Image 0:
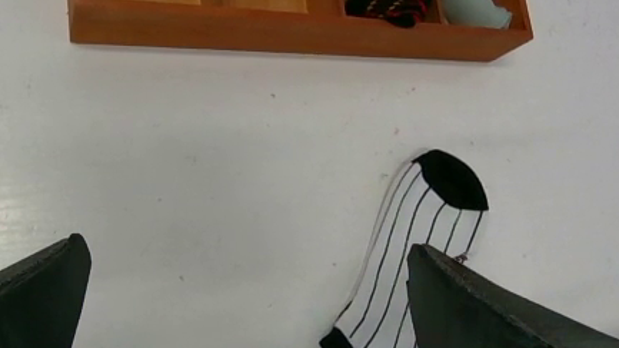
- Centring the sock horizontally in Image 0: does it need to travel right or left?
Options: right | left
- left
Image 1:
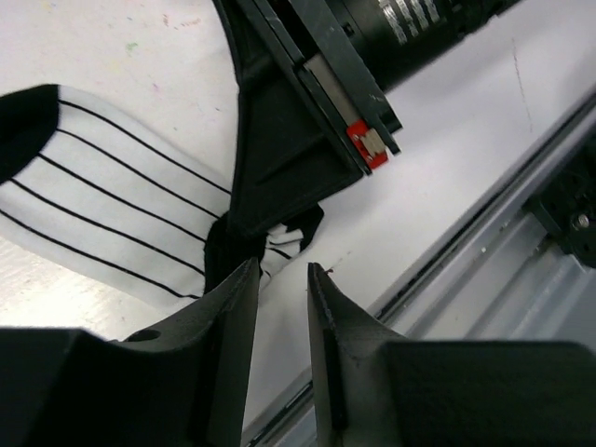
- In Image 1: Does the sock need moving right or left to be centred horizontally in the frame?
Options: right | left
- right
